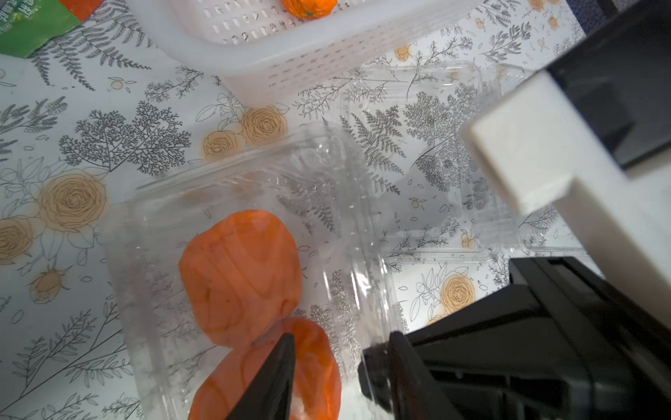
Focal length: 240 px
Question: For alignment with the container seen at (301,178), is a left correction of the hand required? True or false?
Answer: True

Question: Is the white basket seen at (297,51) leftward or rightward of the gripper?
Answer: Left

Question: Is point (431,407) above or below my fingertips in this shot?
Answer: Below

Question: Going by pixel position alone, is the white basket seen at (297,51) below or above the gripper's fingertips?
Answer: Above

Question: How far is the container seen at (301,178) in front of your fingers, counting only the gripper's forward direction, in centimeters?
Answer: 14 cm

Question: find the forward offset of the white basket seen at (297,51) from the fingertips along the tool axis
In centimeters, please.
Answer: 7 cm

